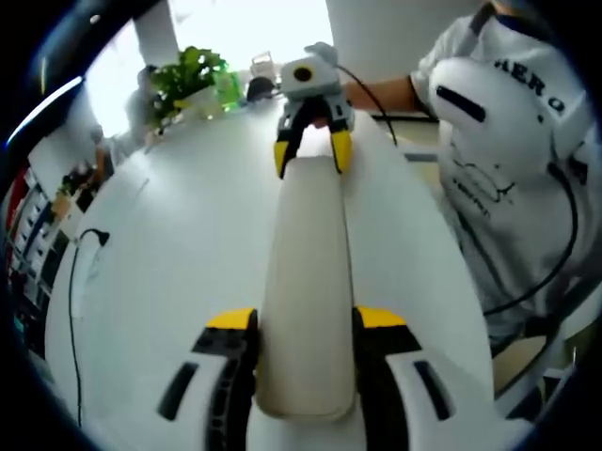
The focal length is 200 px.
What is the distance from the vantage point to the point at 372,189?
217 mm

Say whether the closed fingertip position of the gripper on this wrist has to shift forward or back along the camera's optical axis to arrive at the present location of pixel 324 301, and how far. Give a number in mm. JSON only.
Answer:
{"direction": "back", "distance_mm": 22}

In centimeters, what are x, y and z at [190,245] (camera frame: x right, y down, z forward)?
(-14.0, 2.6, 20.6)

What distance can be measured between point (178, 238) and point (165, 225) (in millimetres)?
56

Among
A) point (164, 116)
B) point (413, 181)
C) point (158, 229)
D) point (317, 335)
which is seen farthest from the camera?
point (164, 116)

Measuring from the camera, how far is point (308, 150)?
0.296 meters

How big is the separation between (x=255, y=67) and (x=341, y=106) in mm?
1429

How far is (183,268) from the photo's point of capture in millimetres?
186

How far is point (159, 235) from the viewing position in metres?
0.230

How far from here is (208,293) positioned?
162 millimetres

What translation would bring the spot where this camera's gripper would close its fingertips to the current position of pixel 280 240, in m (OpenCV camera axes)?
(-0.015, -0.039, 0.010)

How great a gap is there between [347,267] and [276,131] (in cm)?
35.3

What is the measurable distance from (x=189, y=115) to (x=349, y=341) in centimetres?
87.8

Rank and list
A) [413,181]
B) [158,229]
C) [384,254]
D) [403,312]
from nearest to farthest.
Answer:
[403,312] → [384,254] → [413,181] → [158,229]

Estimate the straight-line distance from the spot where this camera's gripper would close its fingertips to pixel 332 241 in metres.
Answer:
0.044

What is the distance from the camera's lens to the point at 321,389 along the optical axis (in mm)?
71

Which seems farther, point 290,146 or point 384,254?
point 290,146

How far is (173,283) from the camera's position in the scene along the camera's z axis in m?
0.174

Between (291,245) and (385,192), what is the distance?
140 millimetres

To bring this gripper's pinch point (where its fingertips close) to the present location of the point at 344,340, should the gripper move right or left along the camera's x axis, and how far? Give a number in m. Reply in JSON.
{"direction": "right", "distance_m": 0.023}

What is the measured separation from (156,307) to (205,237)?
0.346ft

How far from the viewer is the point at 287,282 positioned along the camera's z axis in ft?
0.368

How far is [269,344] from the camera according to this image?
9.2cm

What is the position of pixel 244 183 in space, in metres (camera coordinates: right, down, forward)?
(-0.089, -0.057, 0.266)

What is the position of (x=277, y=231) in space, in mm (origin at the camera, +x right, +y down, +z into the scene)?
(-22, 6, 142)

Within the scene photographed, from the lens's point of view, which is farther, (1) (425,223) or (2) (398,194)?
(2) (398,194)
